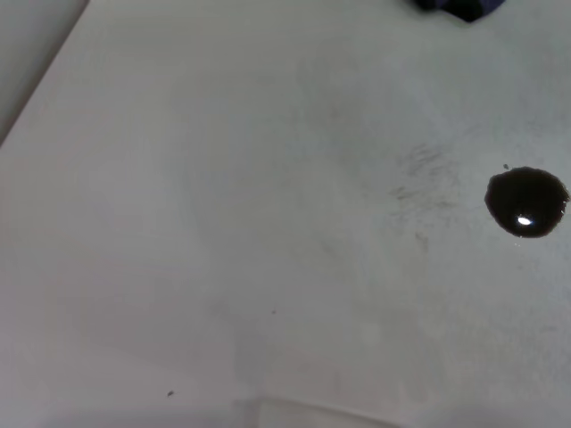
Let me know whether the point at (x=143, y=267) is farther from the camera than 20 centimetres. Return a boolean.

True

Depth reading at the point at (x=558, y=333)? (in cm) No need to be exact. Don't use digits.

Twenty-nine centimetres.

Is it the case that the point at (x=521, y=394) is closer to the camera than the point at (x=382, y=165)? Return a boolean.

True

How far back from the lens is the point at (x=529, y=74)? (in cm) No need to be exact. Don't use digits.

Thirty-seven centimetres.

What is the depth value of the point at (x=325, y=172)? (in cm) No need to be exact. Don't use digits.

Thirty-four centimetres.

